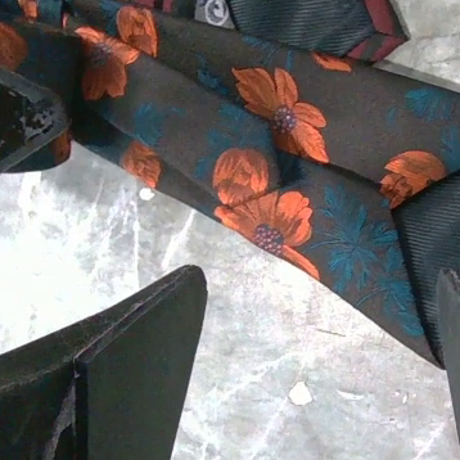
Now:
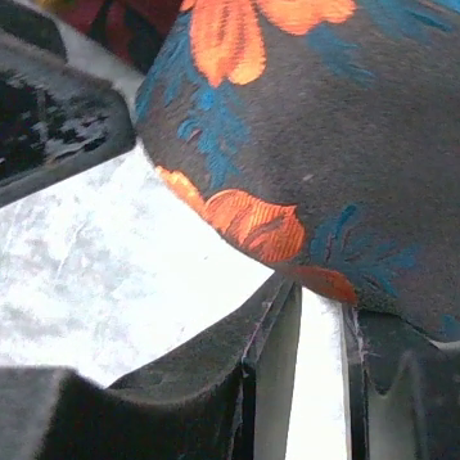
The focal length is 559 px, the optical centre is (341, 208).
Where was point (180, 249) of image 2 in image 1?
hidden
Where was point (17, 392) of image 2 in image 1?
on the gripper
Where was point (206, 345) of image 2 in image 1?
on the gripper
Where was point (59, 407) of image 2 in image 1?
on the gripper
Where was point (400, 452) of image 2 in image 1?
on the gripper
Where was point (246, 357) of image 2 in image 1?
on the gripper
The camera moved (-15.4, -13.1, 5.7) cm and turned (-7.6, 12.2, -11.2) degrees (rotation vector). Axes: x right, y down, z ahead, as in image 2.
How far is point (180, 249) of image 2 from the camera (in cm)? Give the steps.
Same point in image 1: hidden, so can't triangulate
Depth: about 16.9 cm
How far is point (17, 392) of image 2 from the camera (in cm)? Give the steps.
Same point in image 1: it moves with the camera, so can't triangulate
Depth: about 3.2 cm
